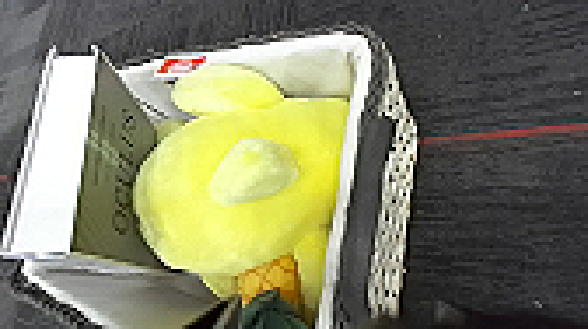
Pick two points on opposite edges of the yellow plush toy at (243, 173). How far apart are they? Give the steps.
Real span ≈ 22.3 cm
Edge pixels: (214, 293), (266, 83)
Apparent span = √((266 − 214)² + (293 − 83)²) = 216 px
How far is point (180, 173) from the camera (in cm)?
24.8
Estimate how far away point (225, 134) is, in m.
0.257
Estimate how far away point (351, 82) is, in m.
0.265
